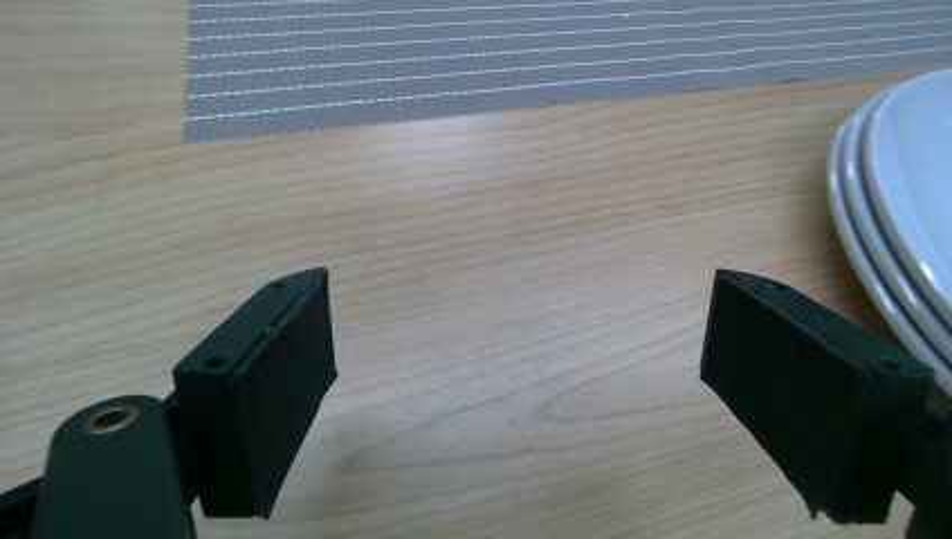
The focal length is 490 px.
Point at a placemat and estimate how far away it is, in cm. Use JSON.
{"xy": [539, 57], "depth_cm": 22.0}
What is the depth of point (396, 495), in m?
0.116
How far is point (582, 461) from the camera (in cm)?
12.5
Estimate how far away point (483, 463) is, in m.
0.122
